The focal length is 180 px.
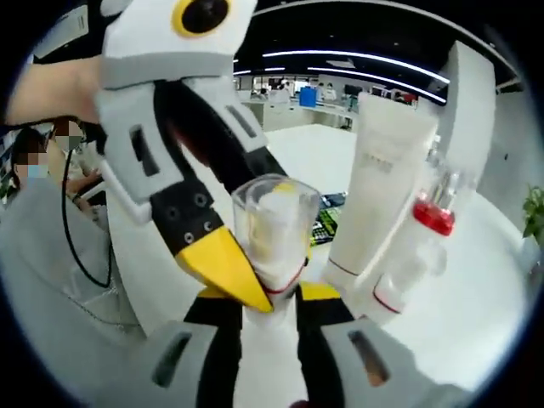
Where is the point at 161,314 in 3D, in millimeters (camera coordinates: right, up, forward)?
(-114, -115, 132)

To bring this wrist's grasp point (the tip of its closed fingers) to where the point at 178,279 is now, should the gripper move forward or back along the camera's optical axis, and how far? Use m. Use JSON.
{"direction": "forward", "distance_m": 0.045}

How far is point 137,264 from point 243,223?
0.699ft

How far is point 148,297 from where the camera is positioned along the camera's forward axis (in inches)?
5.69

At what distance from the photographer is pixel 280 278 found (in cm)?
6.8

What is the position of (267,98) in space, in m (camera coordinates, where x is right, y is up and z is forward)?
(-0.065, 2.009, 2.996)

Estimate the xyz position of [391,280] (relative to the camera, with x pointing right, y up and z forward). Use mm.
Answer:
(70, -45, 79)

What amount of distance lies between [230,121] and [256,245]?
0.221 ft

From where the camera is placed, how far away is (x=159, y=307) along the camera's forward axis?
0.138 meters

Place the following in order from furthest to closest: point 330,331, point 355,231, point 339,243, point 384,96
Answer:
point 384,96 → point 339,243 → point 355,231 → point 330,331

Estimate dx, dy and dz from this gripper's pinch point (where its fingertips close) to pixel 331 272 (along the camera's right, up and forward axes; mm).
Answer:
(53, -19, 45)

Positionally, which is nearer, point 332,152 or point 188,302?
point 188,302

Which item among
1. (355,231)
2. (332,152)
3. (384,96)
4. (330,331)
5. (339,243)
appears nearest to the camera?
(330,331)

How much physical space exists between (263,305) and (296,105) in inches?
113.95

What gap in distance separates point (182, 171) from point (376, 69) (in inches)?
228.50

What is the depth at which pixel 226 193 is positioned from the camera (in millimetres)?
328

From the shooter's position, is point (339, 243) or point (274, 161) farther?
point (339, 243)

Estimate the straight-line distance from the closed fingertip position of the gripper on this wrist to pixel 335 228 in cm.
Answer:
15.3

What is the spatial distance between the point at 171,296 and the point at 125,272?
8.4 centimetres

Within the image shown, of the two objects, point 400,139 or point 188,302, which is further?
point 188,302

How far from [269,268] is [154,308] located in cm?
16.6

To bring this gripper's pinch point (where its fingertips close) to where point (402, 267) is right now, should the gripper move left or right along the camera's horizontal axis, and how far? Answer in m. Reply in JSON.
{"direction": "right", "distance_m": 0.062}

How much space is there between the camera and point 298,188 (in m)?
0.067

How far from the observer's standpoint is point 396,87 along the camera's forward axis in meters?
3.414

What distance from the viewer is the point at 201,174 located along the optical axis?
1.274ft

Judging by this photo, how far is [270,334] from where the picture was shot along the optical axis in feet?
0.431

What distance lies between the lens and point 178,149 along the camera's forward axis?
66 millimetres
